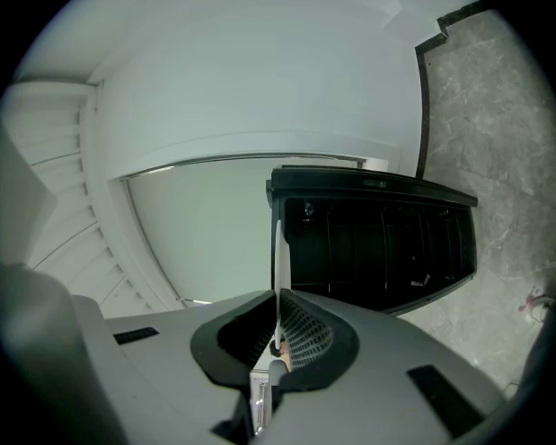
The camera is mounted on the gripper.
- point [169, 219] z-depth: 1103 millimetres
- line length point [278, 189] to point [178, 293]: 2303 millimetres
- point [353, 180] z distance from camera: 325 millimetres
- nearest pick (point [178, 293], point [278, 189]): point [278, 189]
